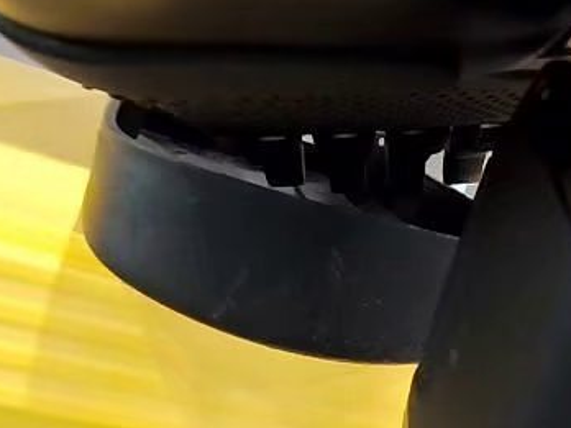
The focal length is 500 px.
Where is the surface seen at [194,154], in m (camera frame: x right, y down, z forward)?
(-0.024, -0.015, 0.132)

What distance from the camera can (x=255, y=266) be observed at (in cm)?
13.2

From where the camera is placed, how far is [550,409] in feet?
0.220

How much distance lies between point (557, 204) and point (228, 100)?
52 mm

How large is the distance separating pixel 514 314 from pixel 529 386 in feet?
0.033

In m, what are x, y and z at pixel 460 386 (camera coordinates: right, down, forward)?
(0.028, 0.028, 0.080)

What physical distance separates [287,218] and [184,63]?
6.5 centimetres

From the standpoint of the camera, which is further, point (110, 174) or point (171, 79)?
point (110, 174)

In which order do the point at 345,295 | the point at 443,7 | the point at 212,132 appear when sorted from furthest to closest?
the point at 345,295
the point at 212,132
the point at 443,7

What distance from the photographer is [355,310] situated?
13.9 cm

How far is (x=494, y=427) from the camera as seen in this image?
0.243ft

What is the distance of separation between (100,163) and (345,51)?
0.103m

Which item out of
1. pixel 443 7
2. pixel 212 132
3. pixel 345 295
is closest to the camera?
pixel 443 7

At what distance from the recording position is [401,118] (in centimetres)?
9.1

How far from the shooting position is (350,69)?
0.221 ft

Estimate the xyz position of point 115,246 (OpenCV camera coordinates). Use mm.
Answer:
(-46, 9, 144)

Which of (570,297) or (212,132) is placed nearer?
(570,297)

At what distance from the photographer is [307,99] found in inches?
3.15

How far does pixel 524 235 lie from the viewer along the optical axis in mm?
66

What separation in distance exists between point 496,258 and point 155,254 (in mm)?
96

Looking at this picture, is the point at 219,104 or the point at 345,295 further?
the point at 345,295

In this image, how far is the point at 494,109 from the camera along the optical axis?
0.083 meters
